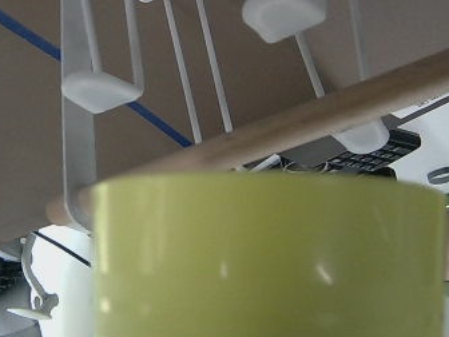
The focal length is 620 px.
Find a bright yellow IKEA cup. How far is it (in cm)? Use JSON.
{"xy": [267, 302], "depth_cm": 10.9}
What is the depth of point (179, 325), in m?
0.11
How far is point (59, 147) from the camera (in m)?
0.56
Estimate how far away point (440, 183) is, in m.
0.98
